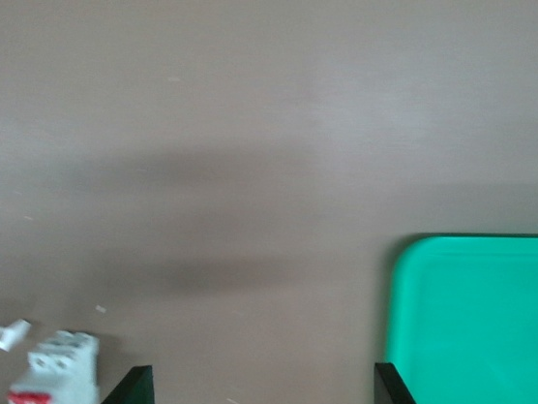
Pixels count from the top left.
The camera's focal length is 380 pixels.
Query: Which is in closer range of the fingertips, the green tray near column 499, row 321 or the breaker?
Result: the breaker
